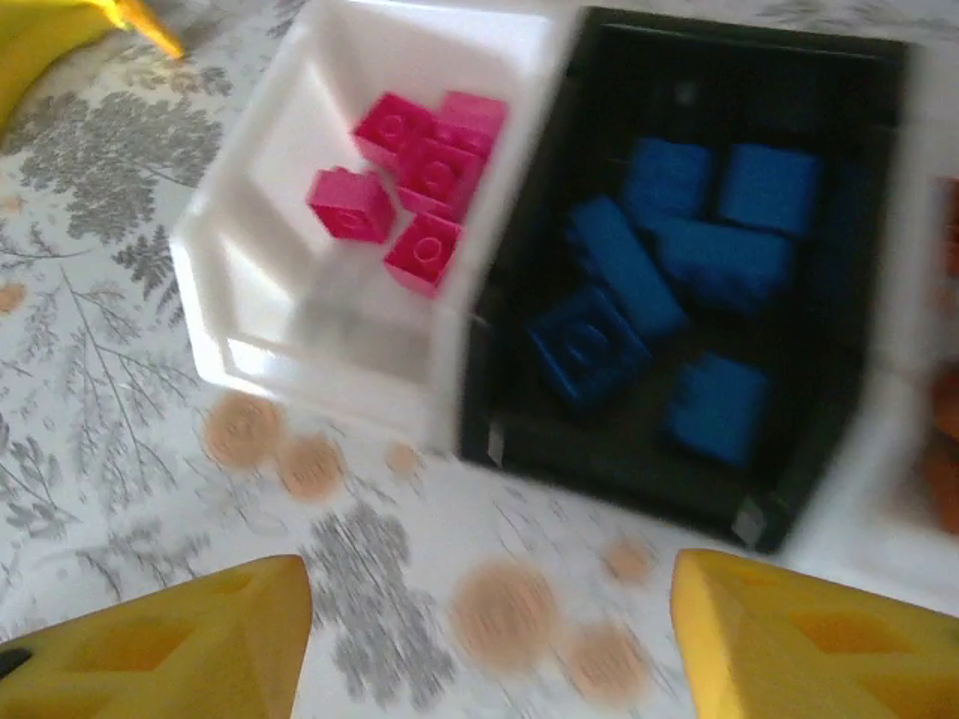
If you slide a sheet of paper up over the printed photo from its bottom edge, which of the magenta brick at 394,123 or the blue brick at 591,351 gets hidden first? the blue brick
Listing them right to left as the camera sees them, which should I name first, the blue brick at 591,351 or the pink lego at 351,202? the blue brick
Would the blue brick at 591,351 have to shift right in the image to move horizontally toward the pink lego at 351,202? no
